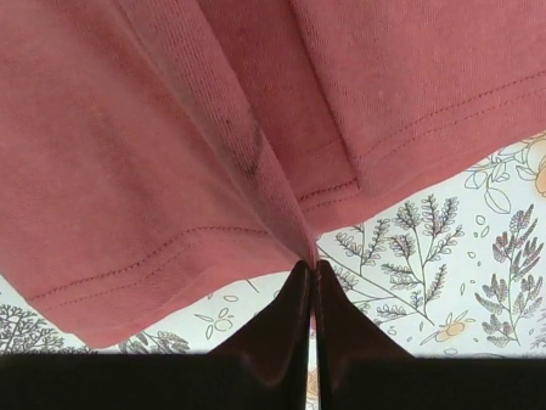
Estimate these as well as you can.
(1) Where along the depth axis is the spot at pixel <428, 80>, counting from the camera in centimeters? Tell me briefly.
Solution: Maybe 14.9cm.
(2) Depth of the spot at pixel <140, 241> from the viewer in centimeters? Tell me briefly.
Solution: Roughly 17.4cm from the viewpoint.
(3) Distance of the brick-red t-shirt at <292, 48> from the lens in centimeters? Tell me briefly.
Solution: 13.9cm or so.
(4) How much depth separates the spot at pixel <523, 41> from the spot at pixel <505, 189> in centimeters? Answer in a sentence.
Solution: The gap is 4.7cm.
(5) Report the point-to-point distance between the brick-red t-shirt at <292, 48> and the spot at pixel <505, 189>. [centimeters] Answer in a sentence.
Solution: It comes to 11.3cm.
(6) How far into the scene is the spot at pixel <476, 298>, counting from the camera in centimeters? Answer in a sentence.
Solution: Its depth is about 23.7cm.
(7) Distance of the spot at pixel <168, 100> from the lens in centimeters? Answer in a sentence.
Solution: Its depth is about 14.3cm.
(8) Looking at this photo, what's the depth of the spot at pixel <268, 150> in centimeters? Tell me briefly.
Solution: Roughly 13.4cm.
